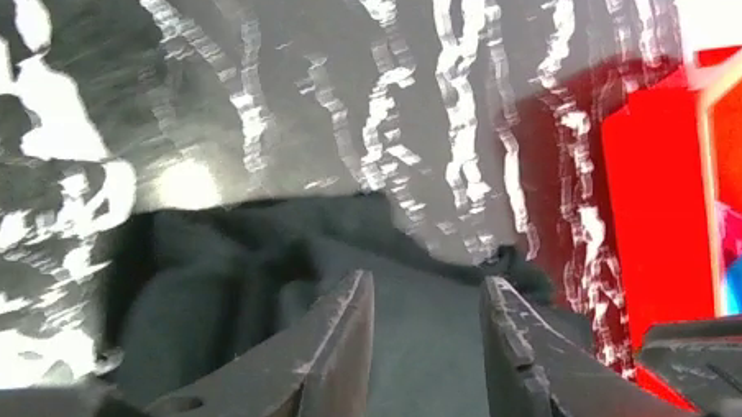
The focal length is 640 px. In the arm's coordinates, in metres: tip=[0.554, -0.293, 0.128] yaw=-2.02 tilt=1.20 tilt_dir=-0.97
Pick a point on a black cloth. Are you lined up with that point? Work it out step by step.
Black cloth: at (202, 293)
Going straight down, the gripper lands at: (183, 278)
Gap right in the image: about 0.008 m
Gap up in the image: about -0.005 m
Image right, in the arm's axes = (cos(yaw), sin(yaw)) = (cos(-2.02), sin(-2.02)) = (-0.434, -0.901)
Image up, in the arm's axes = (-sin(yaw), cos(yaw)) = (0.901, -0.434)
Move = gap right * image right + gap up * image up = 0.008 * (-0.434, -0.901) + (-0.005) * (0.901, -0.434) = (-0.008, -0.005) m
Target = tip + move = (0.554, -0.293) + (-0.008, -0.005) = (0.546, -0.298) m
Length of the move = sqrt((-0.008)^2 + (-0.005)^2) = 0.009 m
Lined up (within 0.02 m)? 0.009 < 0.02, so yes
